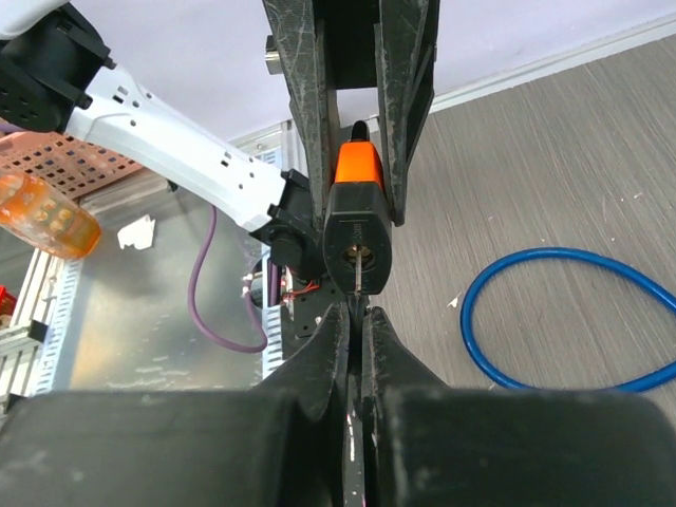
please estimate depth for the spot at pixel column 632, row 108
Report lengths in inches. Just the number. 22.4
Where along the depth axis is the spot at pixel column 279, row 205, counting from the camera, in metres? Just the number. 0.489
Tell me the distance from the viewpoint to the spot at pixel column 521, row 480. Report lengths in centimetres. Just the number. 3.0
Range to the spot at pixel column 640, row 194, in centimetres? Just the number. 50.4
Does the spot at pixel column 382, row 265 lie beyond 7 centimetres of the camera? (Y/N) Y
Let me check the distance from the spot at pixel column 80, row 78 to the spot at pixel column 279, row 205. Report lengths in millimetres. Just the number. 205
